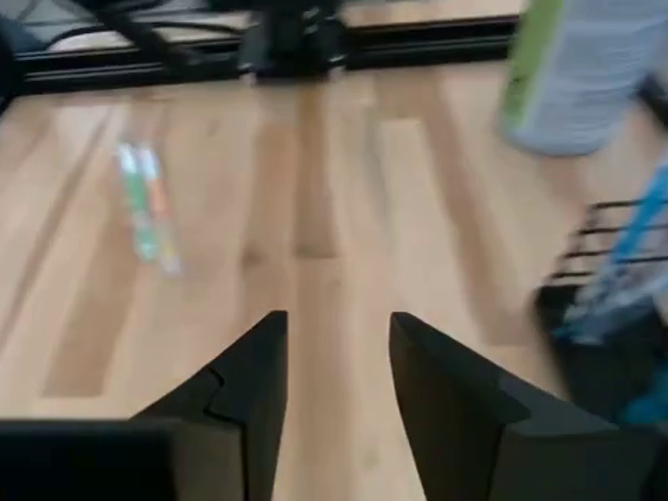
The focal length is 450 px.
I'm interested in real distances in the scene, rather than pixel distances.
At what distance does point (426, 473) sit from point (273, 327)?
0.129 feet

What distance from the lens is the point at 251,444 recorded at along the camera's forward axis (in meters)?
0.063

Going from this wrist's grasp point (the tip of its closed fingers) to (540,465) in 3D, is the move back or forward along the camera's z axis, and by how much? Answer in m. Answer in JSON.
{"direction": "back", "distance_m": 0.058}

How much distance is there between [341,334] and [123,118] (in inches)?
14.66

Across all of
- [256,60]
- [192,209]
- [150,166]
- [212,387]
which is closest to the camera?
[212,387]

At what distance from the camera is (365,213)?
0.403 metres

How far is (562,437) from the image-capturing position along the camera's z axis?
4.8 centimetres

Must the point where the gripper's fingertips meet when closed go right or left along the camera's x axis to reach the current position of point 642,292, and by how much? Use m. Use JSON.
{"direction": "right", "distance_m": 0.175}

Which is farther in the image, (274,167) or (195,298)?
(274,167)

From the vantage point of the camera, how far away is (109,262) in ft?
1.223

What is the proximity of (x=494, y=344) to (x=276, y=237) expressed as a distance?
0.190 m

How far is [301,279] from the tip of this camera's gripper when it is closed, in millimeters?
251

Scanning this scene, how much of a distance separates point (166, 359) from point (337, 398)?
126 mm

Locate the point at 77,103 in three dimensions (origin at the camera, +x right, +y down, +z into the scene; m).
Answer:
(-0.316, -0.181, 0.527)

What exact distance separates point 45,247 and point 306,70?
0.346m

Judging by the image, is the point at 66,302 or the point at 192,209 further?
the point at 192,209

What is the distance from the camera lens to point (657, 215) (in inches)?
10.06

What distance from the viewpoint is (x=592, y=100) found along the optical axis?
39.6 centimetres

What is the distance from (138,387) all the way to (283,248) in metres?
0.155

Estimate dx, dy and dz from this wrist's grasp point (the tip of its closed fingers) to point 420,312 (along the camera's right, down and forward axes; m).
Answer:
(0.062, 0.027, 0.229)

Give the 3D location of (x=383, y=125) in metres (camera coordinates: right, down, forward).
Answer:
(0.051, -0.131, 0.481)

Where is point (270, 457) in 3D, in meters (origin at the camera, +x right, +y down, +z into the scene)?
(-0.011, 0.037, 0.080)

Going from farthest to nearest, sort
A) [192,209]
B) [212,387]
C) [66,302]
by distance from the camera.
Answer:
[192,209] > [66,302] > [212,387]

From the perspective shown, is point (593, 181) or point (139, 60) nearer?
point (593, 181)

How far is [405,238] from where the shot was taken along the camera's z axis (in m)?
0.383

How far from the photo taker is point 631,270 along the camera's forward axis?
0.270m

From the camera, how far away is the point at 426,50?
54.5 cm
